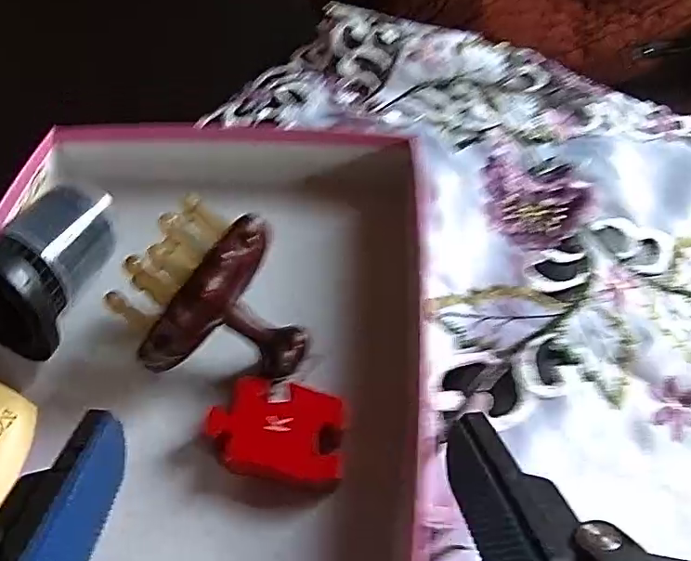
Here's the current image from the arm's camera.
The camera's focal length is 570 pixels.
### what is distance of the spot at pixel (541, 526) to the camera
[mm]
79 millimeters, roughly.

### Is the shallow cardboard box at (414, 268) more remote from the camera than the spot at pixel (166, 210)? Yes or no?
no

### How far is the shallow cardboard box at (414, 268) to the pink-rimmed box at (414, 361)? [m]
About 0.039 meters.

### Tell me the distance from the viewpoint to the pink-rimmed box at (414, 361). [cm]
Approximately 18.8 centimeters.

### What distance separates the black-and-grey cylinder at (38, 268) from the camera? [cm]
Somewhere near 18.4 centimeters.

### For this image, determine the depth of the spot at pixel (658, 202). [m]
The spot at pixel (658, 202) sits about 0.280 meters away.

